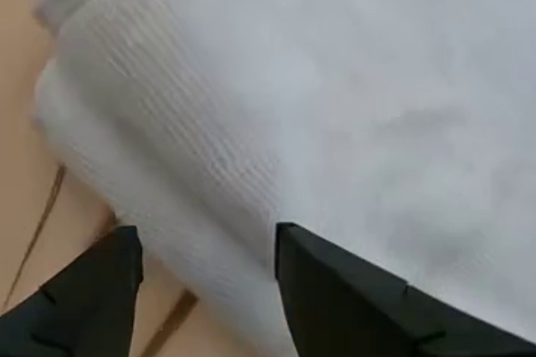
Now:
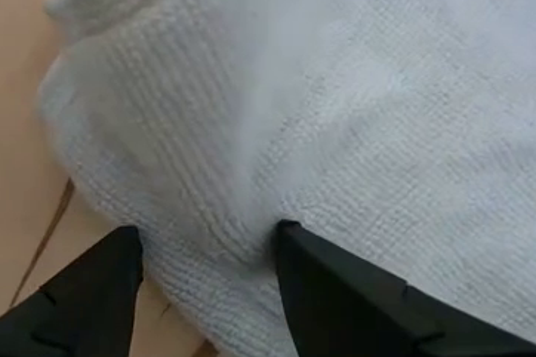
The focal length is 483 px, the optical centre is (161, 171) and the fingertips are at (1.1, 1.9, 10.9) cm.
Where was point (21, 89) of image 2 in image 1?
[17, 102]
